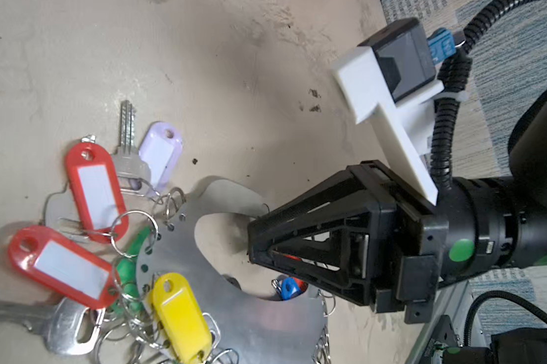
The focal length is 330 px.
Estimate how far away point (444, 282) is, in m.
0.210
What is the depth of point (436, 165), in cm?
18.3
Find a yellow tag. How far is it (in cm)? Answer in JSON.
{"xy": [177, 309], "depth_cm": 17.3}
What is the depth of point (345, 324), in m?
0.313
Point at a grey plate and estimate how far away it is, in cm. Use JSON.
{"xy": [270, 330], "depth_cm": 23.3}
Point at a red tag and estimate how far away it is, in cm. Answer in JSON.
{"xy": [49, 258], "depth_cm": 14.2}
